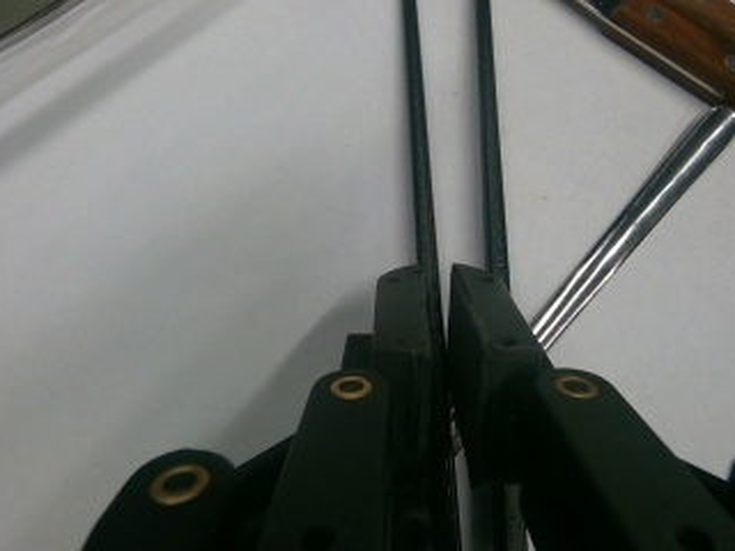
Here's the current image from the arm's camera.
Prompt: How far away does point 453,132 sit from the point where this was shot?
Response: approx. 13.2 cm

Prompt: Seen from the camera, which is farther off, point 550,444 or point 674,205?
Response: point 674,205

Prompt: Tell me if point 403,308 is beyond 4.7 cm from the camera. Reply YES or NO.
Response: YES

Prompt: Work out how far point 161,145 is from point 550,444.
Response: approx. 11.2 cm

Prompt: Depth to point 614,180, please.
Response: approx. 12.9 cm

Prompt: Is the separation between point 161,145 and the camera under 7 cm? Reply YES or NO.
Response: NO

